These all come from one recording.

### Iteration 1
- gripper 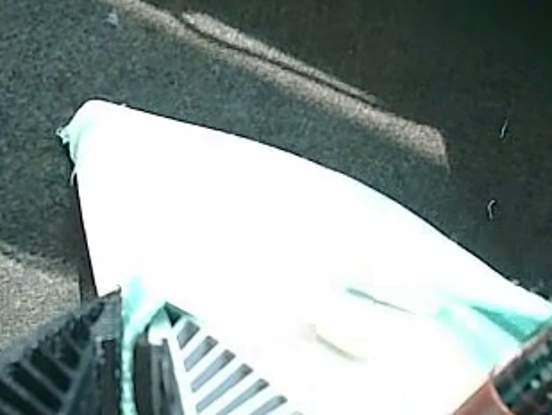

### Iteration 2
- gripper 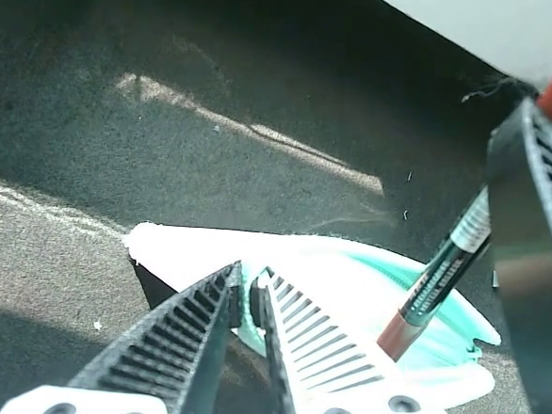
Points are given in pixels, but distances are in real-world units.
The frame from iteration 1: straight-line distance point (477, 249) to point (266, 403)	10.0in
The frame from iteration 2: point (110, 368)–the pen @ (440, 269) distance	4.4in
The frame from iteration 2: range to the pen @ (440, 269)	5.9in
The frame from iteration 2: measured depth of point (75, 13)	14.6in
